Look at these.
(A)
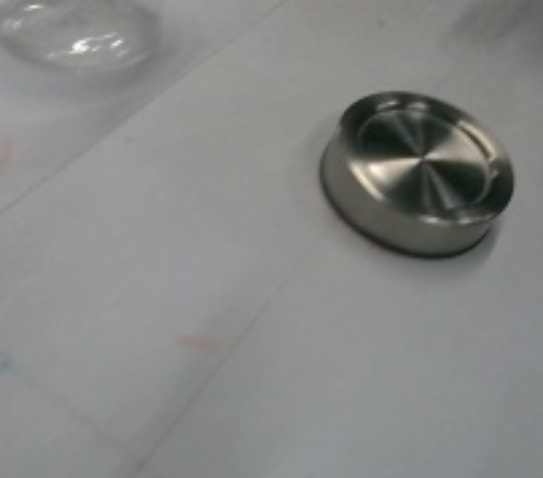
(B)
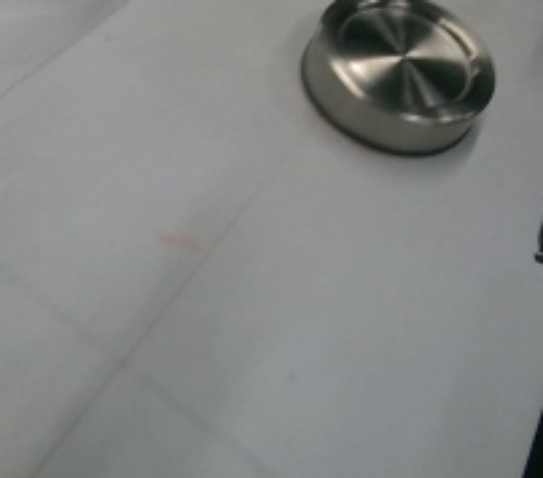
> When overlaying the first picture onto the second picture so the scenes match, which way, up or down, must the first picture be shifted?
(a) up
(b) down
(a) up
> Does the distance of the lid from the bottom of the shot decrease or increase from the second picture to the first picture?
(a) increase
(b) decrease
(b) decrease
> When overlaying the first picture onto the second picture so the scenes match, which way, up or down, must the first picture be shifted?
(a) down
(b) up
(b) up
